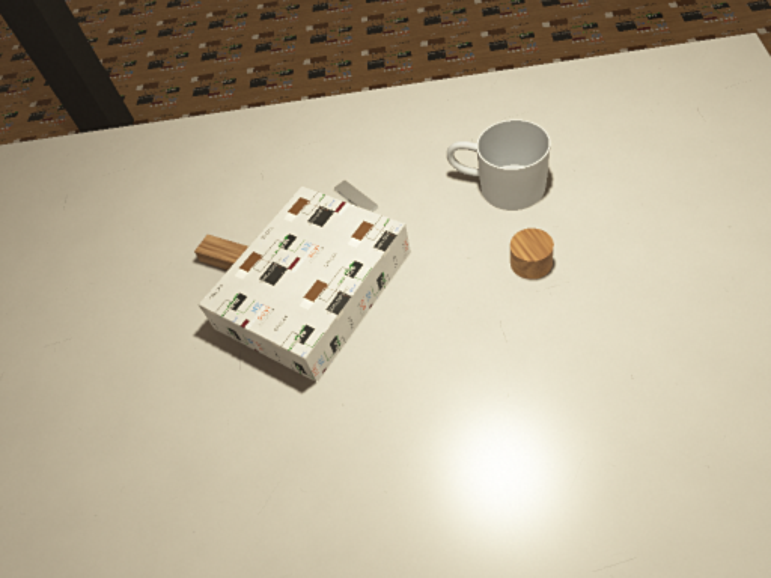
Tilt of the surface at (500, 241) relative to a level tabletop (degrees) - 0°
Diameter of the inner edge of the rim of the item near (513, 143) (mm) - 82 millimeters
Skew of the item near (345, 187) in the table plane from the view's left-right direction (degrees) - 49°
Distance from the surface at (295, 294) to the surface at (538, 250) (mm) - 269 millimeters
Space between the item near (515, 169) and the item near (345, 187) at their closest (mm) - 104 millimeters
